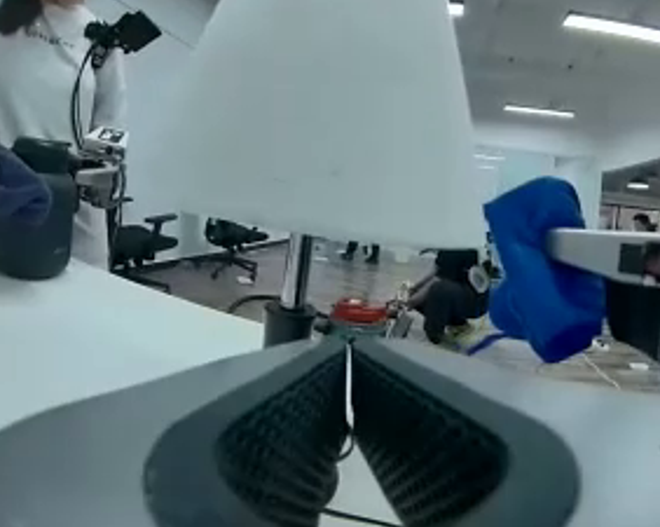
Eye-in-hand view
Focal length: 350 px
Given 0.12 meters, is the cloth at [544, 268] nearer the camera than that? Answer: No
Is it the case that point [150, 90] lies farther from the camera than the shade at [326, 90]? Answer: Yes
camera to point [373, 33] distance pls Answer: 13.2 centimeters
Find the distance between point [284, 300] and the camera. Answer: 23.7 centimeters
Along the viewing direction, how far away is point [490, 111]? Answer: 534.8 centimeters
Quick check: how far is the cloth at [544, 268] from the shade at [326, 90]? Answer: 20.7 centimeters
